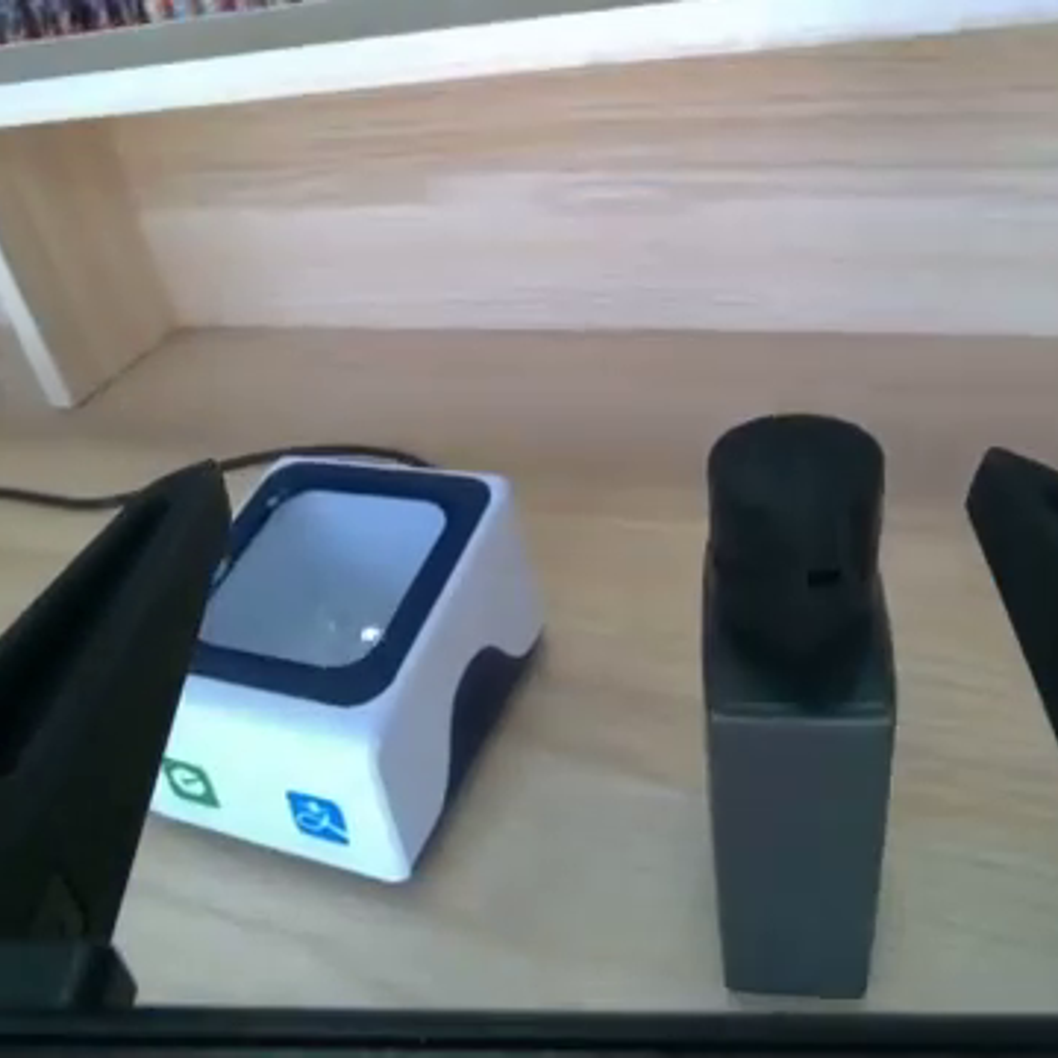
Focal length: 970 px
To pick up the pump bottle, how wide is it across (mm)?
31 millimeters wide.
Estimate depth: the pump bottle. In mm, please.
About 166 millimeters from the camera.
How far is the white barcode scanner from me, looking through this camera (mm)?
Looks like 269 millimeters.
